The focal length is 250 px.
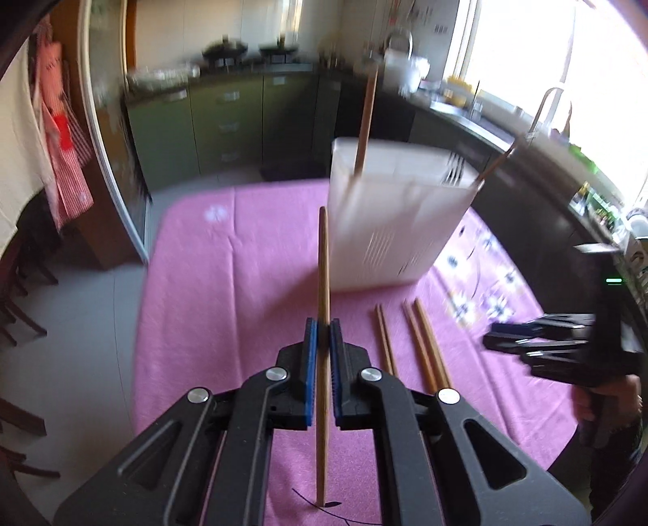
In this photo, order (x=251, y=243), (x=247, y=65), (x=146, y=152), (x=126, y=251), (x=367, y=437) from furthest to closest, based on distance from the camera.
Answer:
(x=247, y=65) → (x=146, y=152) → (x=126, y=251) → (x=251, y=243) → (x=367, y=437)

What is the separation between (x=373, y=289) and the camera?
0.303 metres

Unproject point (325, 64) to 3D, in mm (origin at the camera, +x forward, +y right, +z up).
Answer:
(1496, 29, 1593)

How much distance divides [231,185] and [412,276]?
1631mm

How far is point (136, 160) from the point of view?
1.179 metres

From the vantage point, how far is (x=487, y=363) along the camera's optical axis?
24.5 centimetres

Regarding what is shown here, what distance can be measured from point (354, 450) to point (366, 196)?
0.223 meters

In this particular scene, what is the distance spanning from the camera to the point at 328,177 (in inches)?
69.84

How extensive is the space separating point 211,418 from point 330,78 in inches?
68.69

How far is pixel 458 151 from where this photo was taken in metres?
0.797

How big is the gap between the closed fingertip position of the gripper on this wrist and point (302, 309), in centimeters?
14.7

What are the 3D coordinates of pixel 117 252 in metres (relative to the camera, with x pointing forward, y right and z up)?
(1.009, -1.096, 0.068)

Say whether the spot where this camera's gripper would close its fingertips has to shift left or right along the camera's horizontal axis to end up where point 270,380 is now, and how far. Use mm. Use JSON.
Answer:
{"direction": "left", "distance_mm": 17}

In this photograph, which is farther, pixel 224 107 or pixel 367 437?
pixel 224 107

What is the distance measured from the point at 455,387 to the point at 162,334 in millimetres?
334

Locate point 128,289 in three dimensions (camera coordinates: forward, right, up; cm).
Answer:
(101.1, -100.3, -12.6)

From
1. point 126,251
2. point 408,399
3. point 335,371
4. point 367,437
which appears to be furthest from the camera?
point 126,251

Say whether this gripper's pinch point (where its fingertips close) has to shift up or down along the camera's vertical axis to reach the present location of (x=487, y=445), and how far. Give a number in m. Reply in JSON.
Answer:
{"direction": "down", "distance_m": 0.017}

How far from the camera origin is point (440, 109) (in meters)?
0.864

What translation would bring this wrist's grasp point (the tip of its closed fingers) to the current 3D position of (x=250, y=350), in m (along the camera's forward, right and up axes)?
(0.106, -0.072, -0.052)

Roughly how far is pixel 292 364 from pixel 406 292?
245mm

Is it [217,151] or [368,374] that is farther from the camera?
[217,151]

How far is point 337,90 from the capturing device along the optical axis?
127.7cm

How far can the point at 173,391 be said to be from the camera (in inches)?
7.62

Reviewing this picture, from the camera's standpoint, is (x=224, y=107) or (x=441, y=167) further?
(x=224, y=107)

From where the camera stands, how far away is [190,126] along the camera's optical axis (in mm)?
1232

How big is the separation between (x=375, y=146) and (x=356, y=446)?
283mm
